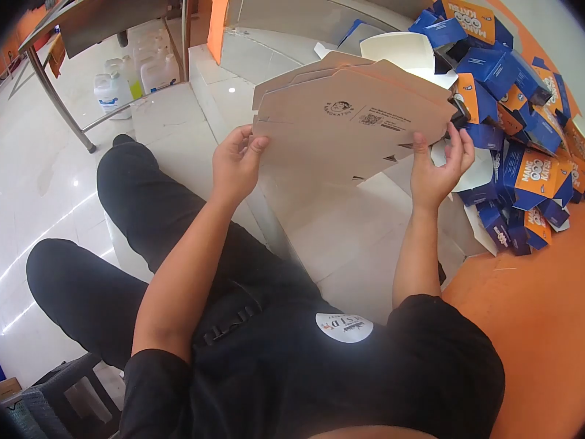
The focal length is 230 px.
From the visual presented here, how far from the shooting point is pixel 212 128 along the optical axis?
655mm

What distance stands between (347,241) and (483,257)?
1.739ft

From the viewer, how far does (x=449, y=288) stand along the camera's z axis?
55.7cm

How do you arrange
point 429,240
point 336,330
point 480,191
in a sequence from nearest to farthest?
point 336,330 < point 429,240 < point 480,191

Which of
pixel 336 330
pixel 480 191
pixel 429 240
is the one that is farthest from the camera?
pixel 480 191

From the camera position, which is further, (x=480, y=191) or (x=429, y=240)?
(x=480, y=191)

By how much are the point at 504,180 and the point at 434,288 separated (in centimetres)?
37.9

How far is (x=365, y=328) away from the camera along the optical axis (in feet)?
0.810

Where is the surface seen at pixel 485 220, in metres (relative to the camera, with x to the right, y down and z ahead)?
(0.515, -0.004, 0.439)

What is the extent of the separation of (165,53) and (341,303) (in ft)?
4.043

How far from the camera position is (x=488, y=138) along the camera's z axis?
36.6 centimetres

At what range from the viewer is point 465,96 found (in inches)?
13.93

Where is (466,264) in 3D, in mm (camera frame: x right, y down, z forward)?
(586, 148, 585)

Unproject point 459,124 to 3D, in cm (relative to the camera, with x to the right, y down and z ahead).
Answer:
(39.9, -23.6, 39.9)

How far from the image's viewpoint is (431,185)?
0.967 ft

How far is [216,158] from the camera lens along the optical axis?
319 millimetres

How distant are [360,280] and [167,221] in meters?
0.432

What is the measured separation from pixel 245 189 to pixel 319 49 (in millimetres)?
436

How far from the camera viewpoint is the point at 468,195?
1.482ft

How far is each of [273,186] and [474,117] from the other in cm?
51.0

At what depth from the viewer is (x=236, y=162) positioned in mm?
319
